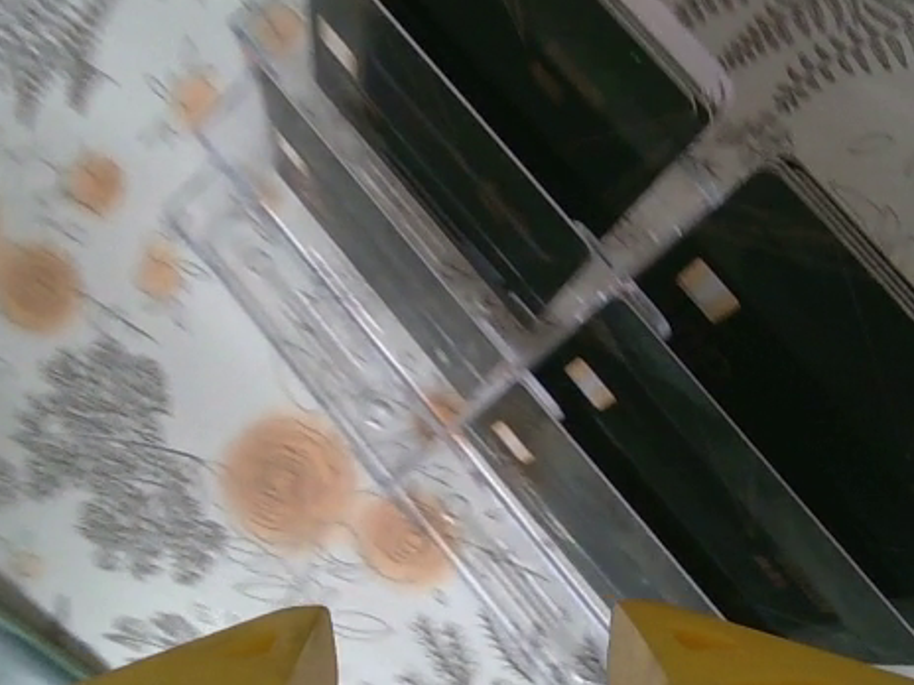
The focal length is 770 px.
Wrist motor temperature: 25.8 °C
Q: in the gripper's own frame, how should the end effector translate to align with the point at 517,62 (m)?

Right: 0.010 meters, up: 0.059 meters

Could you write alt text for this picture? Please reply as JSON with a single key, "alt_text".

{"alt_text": "Dark rectangular pieces stand in the slots of a clear plastic holder on a pale surface printed with orange and grey plants."}

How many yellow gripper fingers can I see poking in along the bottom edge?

There are two yellow gripper fingers at the bottom edge.

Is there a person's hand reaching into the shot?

No, there isn't.

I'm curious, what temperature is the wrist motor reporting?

The wrist motor is reporting 25.8 °C.

Looking at this photo, what's the depth of the point at 517,62 (m)?

Approx. 0.143 meters

